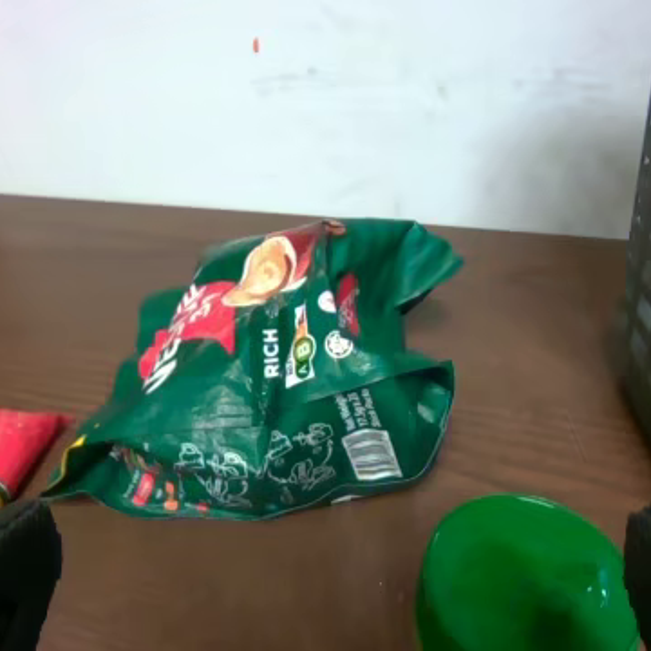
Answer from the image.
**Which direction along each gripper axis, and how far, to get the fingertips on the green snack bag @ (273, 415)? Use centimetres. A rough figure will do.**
left: 3cm, down: 8cm and forward: 16cm

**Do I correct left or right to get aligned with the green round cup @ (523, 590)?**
right

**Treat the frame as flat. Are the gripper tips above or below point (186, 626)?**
above

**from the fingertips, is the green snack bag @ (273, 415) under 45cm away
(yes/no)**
yes

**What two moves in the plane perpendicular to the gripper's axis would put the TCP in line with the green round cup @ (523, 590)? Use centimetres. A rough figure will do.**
right: 6cm and down: 8cm

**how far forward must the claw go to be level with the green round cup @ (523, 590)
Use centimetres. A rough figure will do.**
6cm

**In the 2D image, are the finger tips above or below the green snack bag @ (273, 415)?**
below

